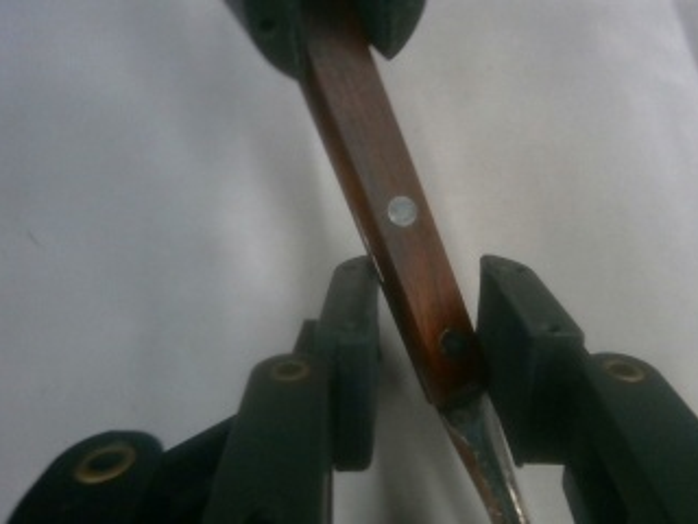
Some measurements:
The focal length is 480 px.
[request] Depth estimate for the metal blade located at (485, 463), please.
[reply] About 7.8 centimetres.
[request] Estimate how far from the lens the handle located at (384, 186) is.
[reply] Its depth is about 7.7 centimetres.
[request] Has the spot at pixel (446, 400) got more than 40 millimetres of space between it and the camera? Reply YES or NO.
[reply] YES
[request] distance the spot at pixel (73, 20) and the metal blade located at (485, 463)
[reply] ~14.9 centimetres
